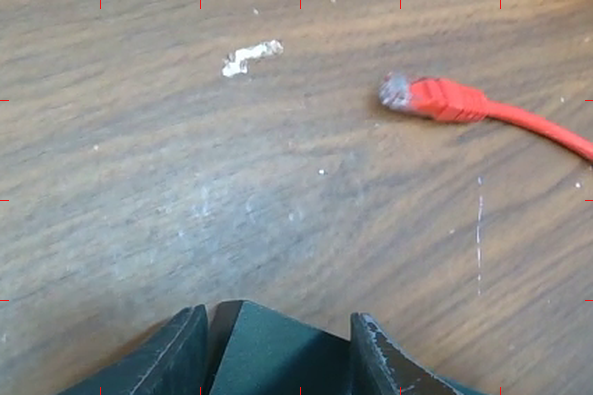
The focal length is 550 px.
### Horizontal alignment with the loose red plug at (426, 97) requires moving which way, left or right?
right

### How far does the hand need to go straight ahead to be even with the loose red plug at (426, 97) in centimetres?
7.1

